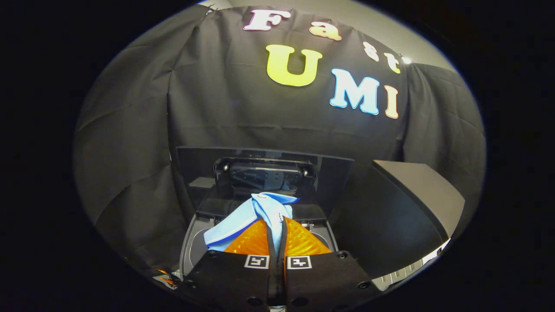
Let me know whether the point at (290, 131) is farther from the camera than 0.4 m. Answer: Yes.
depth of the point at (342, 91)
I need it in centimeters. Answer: 67.6 cm.
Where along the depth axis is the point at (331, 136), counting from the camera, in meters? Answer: 0.781 m.
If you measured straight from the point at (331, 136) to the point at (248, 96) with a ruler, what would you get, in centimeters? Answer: 52.2 cm.
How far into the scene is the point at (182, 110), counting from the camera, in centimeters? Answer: 49.8 cm.
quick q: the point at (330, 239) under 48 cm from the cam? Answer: Yes.
